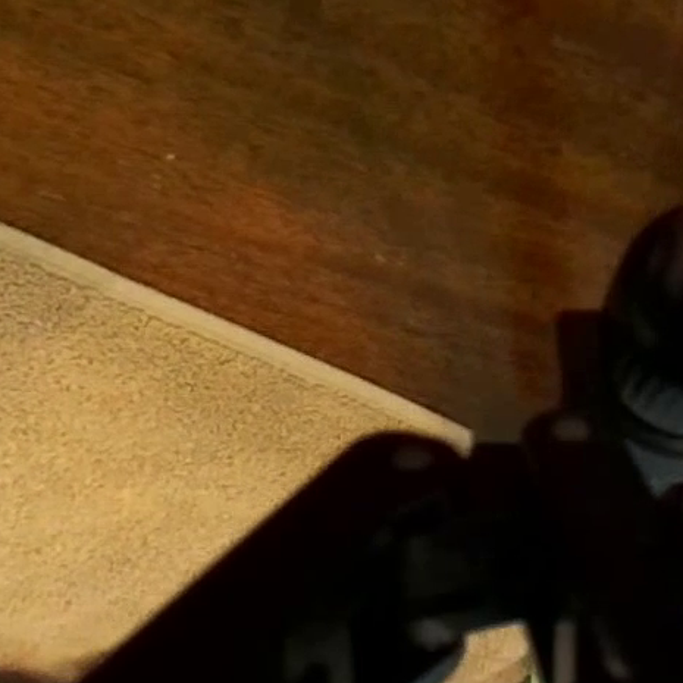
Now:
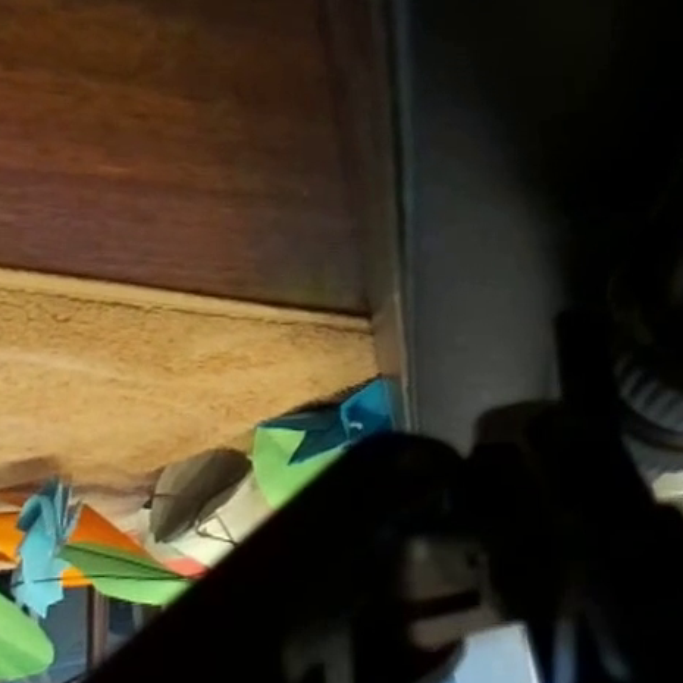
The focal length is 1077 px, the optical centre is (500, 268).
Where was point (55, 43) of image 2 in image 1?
[591, 204]
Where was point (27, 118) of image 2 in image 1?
[542, 266]
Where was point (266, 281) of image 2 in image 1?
hidden
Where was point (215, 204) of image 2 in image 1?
hidden
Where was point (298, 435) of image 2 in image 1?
hidden
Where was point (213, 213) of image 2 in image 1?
hidden
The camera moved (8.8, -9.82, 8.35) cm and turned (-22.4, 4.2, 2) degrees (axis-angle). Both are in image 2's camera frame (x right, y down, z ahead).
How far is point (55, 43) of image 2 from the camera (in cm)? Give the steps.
In image 1: (591, 204)
Lens distortion: small
With the camera's turn undone = (591, 204) rotated by (22.4, -4.2, -2) degrees = (506, -254)
Parallax in x = 506 − 55 = 451 px
Pixels from centre = 506 − 500 = 6 px
Depth = (focal length × move right − pixels from centre × move ahead) / parallax = (1077 × 8.8 − 6 × 8.35) / 451 = (9477.6 − 50.1) / 451 = 9427.5 / 451 = 20.9 cm
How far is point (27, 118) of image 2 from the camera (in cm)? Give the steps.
In image 1: (542, 266)
Lens distortion: small
With the camera's turn undone = (542, 266) rotated by (22.4, -4.2, -2) degrees = (454, -179)
Parallax in x = 454 − 27 = 427 px
Pixels from centre = 454 − 500 = -46 px
Depth = (focal length × move right − pixels from centre × move ahead) / parallax = (1077 × 8.8 − (-46) × 8.35) / 427 = (9477.6 − (-384.1)) / 427 = 9861.7 / 427 = 23.1 cm
